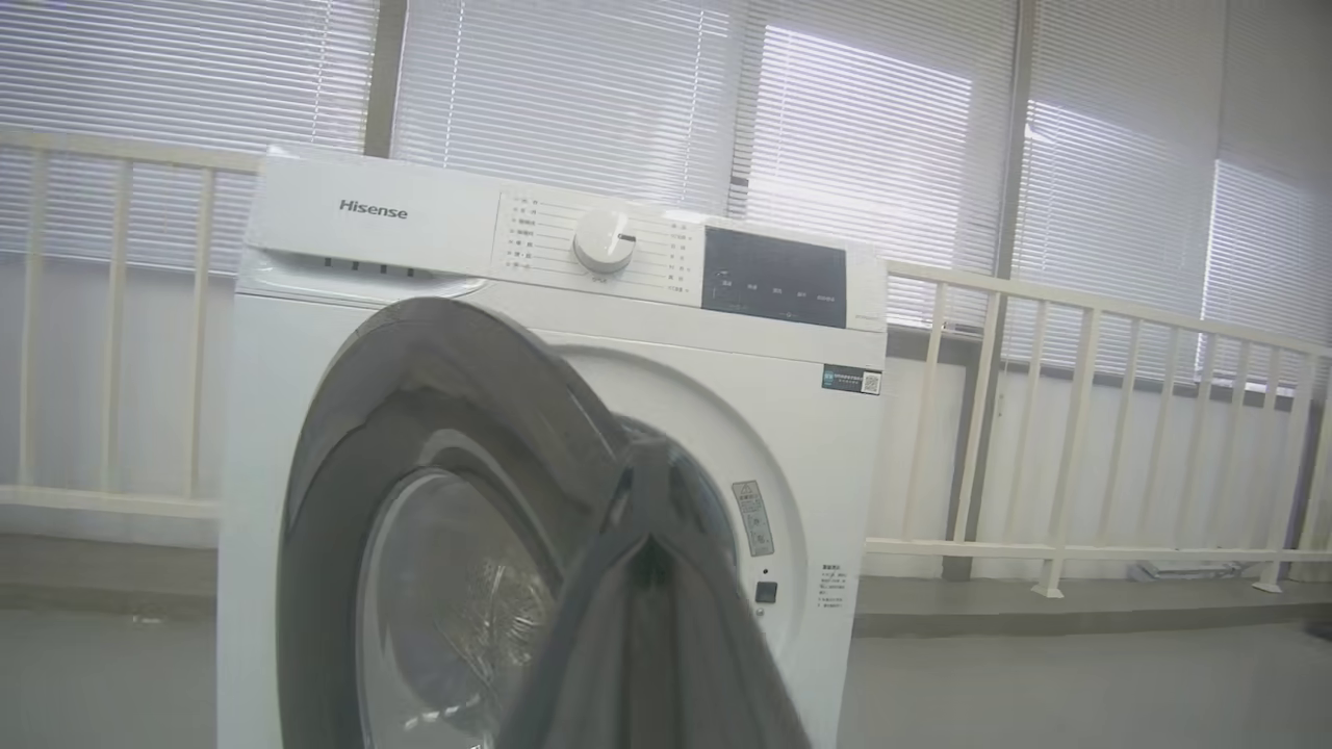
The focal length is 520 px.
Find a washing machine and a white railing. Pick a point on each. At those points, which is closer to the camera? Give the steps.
Washing machine: at (598, 294), depth ≈ 45.8 cm
White railing: at (122, 152), depth ≈ 102.4 cm
Comparison: 45.8 < 102.4
Answer: washing machine
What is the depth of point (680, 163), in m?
1.301
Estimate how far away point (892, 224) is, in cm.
140.0
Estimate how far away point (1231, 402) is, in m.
1.474
